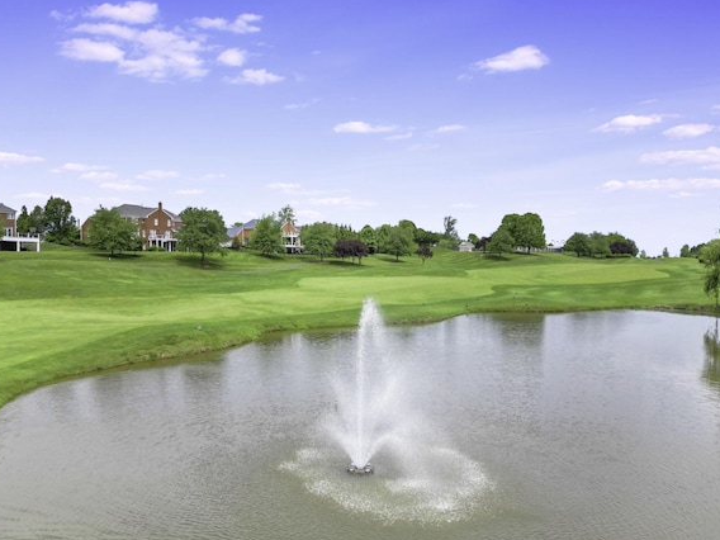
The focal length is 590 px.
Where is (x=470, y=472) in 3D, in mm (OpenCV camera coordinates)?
(5035, 9200, 26810)

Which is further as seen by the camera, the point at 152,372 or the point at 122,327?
the point at 122,327

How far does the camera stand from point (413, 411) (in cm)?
3619

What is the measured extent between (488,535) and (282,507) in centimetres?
794

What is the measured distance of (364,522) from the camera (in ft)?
72.2

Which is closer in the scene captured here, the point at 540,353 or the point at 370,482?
the point at 370,482

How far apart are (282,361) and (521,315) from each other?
4143 centimetres

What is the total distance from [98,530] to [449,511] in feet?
43.1

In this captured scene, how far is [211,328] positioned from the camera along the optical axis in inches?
2281

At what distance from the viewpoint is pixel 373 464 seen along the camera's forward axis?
2795 cm

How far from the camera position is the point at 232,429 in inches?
1272

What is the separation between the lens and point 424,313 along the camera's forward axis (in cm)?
7573

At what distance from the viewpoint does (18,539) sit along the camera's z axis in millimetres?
20453

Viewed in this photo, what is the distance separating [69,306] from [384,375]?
42.9 m

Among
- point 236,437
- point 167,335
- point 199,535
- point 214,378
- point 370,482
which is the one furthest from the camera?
point 167,335

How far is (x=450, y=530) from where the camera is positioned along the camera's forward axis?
21.5m

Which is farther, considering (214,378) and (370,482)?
(214,378)

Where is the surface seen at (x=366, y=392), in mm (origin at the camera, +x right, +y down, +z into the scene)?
(479, 8497, 40867)

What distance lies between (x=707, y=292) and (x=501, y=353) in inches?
1682

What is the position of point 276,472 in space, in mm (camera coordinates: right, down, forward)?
(-3750, 9146, 26522)

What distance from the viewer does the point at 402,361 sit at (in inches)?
1977

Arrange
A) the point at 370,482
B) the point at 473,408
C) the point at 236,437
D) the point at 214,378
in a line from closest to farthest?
the point at 370,482
the point at 236,437
the point at 473,408
the point at 214,378

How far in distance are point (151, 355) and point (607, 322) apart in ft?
175
